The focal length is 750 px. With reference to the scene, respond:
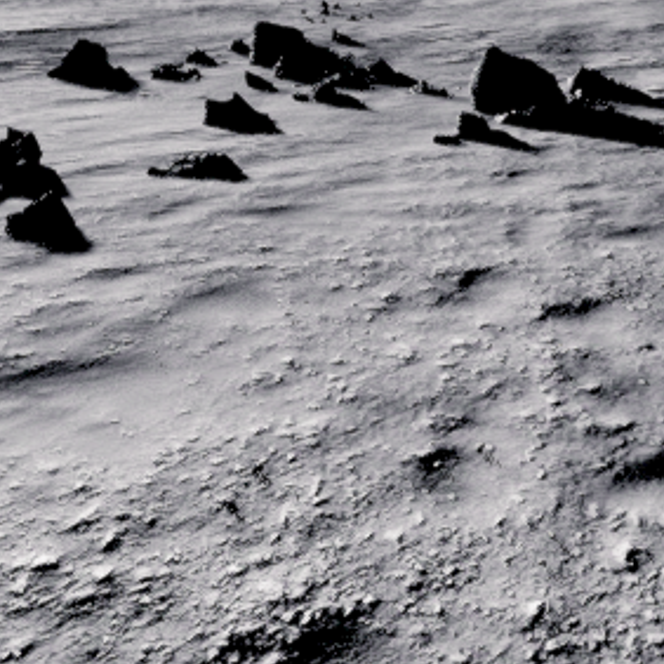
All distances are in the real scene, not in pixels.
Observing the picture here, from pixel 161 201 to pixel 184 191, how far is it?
50cm

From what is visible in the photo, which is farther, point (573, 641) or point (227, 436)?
point (227, 436)

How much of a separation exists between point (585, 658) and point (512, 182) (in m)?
7.59

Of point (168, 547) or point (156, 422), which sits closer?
point (168, 547)

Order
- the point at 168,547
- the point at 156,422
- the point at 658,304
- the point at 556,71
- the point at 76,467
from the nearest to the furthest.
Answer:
1. the point at 168,547
2. the point at 76,467
3. the point at 156,422
4. the point at 658,304
5. the point at 556,71

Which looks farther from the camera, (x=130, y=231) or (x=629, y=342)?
(x=130, y=231)

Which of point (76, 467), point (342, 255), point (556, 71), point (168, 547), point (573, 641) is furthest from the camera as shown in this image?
point (556, 71)

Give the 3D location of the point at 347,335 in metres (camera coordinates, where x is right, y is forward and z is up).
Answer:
(0.13, 5.78, 0.01)

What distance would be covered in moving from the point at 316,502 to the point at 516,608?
113 centimetres

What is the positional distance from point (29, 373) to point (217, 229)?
3.23 m

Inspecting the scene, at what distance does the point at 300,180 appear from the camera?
34.1ft

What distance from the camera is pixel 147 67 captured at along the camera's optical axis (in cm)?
2352

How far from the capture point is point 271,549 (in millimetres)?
3748

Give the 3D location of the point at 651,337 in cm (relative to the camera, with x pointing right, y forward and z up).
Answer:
(238, 550, -3)

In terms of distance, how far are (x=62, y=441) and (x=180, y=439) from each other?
25.9 inches

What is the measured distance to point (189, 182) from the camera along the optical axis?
34.5 ft

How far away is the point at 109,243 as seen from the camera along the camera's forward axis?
802 centimetres

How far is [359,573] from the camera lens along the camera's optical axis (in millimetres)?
3570

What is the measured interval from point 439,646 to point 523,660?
0.33m

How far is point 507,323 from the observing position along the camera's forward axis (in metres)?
5.81

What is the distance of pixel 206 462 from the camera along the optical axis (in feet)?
14.5

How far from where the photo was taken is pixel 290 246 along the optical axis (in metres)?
7.72

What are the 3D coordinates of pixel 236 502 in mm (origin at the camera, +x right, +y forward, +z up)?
(-447, 4077, -797)
